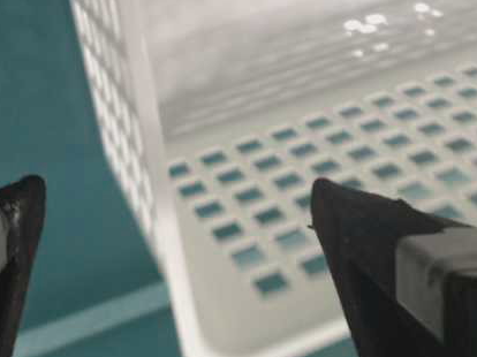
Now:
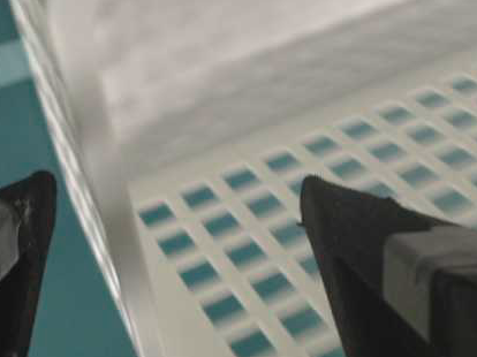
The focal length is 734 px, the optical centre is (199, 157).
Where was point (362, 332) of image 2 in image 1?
on the gripper
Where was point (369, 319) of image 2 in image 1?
on the gripper
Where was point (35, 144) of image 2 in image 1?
out of view
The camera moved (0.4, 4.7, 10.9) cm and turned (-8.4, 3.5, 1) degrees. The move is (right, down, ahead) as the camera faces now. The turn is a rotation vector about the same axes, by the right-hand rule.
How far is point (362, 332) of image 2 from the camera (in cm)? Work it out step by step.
Match in image 1: it moves with the camera, so can't triangulate
Depth ≈ 13.5 cm
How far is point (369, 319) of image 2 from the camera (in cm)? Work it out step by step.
Match in image 1: it moves with the camera, so can't triangulate
Depth ≈ 13.3 cm
